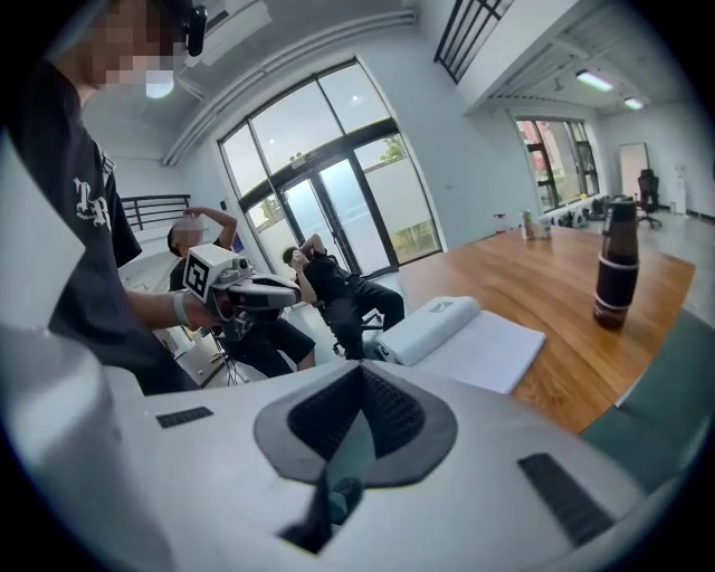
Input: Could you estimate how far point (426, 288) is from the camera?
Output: about 66.4 cm
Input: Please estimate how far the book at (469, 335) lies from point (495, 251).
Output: about 59.8 cm
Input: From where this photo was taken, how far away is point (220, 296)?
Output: about 21.2 cm
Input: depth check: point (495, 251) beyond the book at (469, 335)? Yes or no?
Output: yes
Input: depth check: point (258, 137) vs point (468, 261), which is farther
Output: point (258, 137)
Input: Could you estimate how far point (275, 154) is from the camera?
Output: about 274.8 cm
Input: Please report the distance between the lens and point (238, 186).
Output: about 302.3 cm
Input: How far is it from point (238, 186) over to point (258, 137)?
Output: about 114.8 cm
